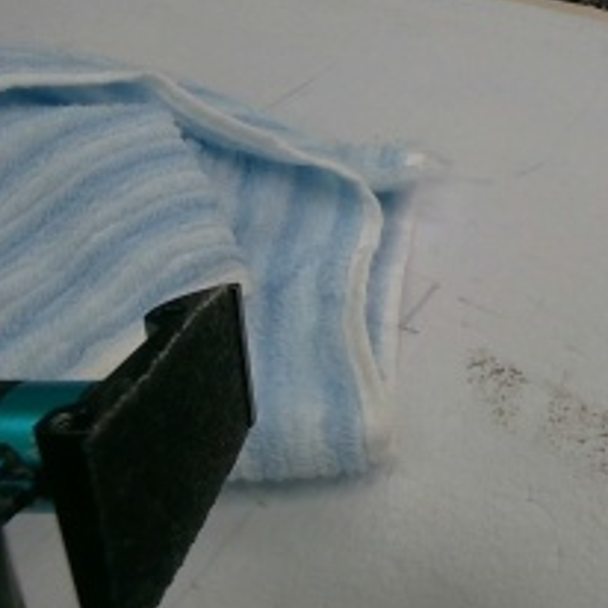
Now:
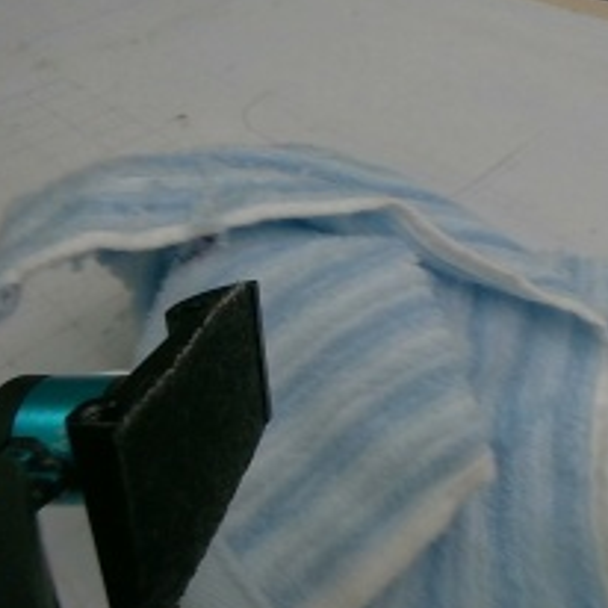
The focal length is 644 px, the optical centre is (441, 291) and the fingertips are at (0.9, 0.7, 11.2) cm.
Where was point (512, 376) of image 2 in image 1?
[283, 234]
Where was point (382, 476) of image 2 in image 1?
[134, 281]
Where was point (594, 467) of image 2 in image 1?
[350, 288]
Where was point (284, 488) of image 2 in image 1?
[39, 300]
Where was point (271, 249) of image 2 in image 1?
[25, 114]
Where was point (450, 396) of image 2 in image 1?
[202, 222]
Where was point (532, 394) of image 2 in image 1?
[302, 247]
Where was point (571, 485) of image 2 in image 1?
[330, 304]
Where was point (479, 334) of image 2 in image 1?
[249, 197]
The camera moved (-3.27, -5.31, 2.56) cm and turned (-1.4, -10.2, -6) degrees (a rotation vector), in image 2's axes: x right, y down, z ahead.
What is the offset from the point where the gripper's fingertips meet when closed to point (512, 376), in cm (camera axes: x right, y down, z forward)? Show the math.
In image 1: (283, 234)
Lens distortion: small
With the camera's turn undone = (283, 234) rotated by (1.4, 10.2, 6) degrees = (408, 210)
Parallax in y = 210 − 376 = -166 px
Pixels from centre = 210 − 291 = -81 px
Depth = (focal length × move down − pixels from centre × move ahead) / parallax = (644 × (-5.31) − (-81) × 2.56) / (-166) = (-3419.64 − (-207.36)) / (-166) = -3212.28 / (-166) = 19.4 cm
Right of the camera = (x − centre x) × depth / focal length = (512 − 441) × 19.4 / 644 = 2.1 cm
Down from the camera = (y − centre y) × depth / focal length = (376 − 291) × 19.4 / 644 = 2.6 cm
From the fingertips = (right, down, depth) − fingertips = (2.1, 2.6, 19.4) − (0.9, 0.7, 11.2) = (1.2, 1.9, 8.2) cm
Between the fingers? no
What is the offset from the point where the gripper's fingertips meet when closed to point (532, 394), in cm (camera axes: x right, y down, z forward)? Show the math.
In image 1: (302, 247)
Lens distortion: small
With the camera's turn undone = (302, 247) rotated by (1.4, 10.2, 6) degrees = (424, 224)
Parallax in y = 224 − 394 = -170 px
Pixels from centre = 224 − 291 = -67 px
Depth = (focal length × move down − pixels from centre × move ahead) / parallax = (644 × (-5.31) − (-67) × 2.56) / (-170) = (-3419.64 − (-171.52)) / (-170) = -3248.12 / (-170) = 19.1 cm
Right of the camera = (x − centre x) × depth / focal length = (532 − 441) × 19.1 / 644 = 2.7 cm
Down from the camera = (y − centre y) × depth / focal length = (394 − 291) × 19.1 / 644 = 3.1 cm
From the fingertips = (right, down, depth) − fingertips = (2.7, 3.1, 19.1) − (0.9, 0.7, 11.2) = (1.8, 2.4, 7.9) cm
Between the fingers? no
